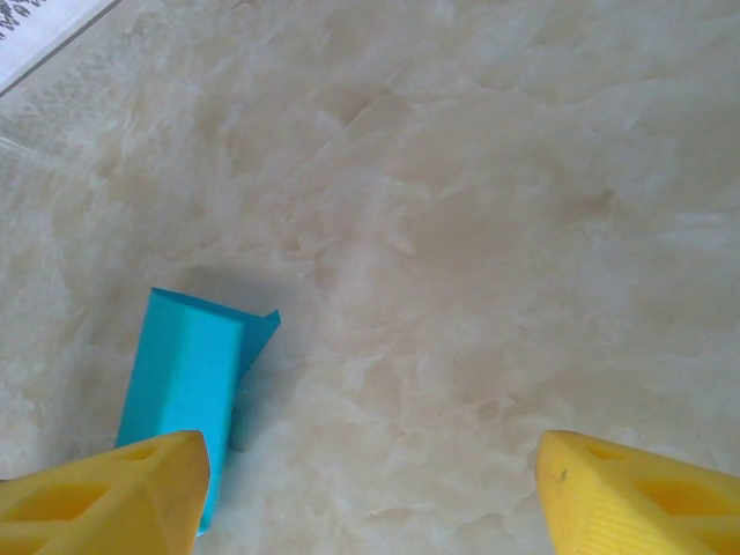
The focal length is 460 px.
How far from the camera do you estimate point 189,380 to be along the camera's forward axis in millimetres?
227

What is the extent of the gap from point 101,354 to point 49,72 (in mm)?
408

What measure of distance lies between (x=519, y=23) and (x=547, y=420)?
17.9 cm

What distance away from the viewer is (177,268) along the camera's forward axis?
30.6 centimetres

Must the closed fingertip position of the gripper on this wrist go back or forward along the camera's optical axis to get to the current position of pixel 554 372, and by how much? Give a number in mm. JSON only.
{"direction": "forward", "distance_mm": 75}

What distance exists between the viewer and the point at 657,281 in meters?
0.158

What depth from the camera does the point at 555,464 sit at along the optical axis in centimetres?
8.5

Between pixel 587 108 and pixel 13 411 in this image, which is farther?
pixel 13 411

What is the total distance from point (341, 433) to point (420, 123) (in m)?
0.156

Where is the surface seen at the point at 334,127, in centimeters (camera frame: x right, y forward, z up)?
(-2.0, 26.0, 8.9)

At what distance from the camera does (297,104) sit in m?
0.282

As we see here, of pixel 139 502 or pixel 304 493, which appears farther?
pixel 304 493

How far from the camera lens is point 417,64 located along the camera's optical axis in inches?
9.44

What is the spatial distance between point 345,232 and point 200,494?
0.534 feet

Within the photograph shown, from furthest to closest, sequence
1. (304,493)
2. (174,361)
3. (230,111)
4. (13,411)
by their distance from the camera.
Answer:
(13,411) → (230,111) → (174,361) → (304,493)

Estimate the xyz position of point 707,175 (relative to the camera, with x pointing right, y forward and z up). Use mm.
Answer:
(118, 158, 38)

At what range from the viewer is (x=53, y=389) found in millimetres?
352

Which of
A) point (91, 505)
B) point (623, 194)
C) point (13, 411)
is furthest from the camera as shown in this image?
point (13, 411)

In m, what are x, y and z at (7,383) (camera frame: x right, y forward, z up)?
(-0.318, 0.394, -0.088)

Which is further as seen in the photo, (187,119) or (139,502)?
(187,119)

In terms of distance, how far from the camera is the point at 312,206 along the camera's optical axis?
254mm

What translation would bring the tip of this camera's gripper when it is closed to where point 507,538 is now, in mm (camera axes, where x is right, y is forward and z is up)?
(49, 70, -57)

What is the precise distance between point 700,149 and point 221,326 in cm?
20.8

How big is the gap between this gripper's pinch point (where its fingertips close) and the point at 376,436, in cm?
11.1

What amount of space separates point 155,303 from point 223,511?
118mm

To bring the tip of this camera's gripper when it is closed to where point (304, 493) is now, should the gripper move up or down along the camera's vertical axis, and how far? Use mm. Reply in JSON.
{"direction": "down", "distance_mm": 63}

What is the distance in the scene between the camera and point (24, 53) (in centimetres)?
55.3
